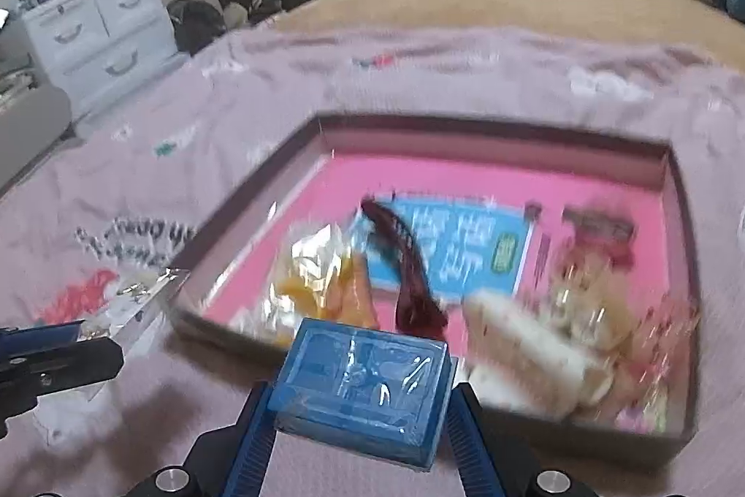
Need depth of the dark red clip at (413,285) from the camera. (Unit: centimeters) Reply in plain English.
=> The distance between the lens and the dark red clip at (413,285) is 23.1 cm.
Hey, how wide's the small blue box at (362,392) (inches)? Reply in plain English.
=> Edge to edge, the small blue box at (362,392) spans 1.7 in.
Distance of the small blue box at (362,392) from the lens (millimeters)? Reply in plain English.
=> Measured from the camera, the small blue box at (362,392) is 107 mm away.
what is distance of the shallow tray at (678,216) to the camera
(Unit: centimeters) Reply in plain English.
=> The camera sees the shallow tray at (678,216) at a depth of 23.0 cm.
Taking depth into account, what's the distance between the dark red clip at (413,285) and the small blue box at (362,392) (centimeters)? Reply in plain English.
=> Straight-line distance, the dark red clip at (413,285) to the small blue box at (362,392): 13.0 cm.
